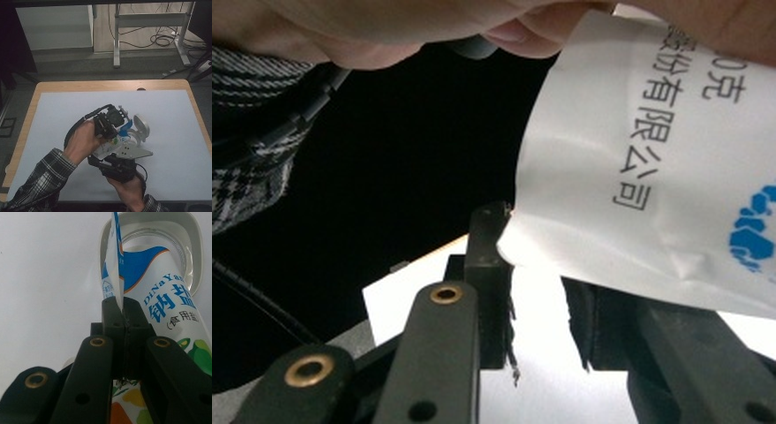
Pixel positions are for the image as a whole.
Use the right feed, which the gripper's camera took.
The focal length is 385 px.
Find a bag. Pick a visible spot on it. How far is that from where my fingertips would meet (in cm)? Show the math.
Where the fingertips would meet: at (532, 233), depth ≈ 11.2 cm
Bag: at (692, 177), depth ≈ 6.0 cm
Forward = object depth - fingertip depth = 6.0 - 11.2 = -5.2 cm
Right of the fingertips ≈ 2.1 cm
Down from the fingertips ≈ -1.2 cm
Distance = sqrt(forward^2 + right^2 + down^2) = sqrt((-5.2)^2 + 2.1^2 + (-1.2)^2) = 5.7 cm
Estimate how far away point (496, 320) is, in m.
0.083
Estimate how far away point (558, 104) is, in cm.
6.7
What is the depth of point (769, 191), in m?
0.057
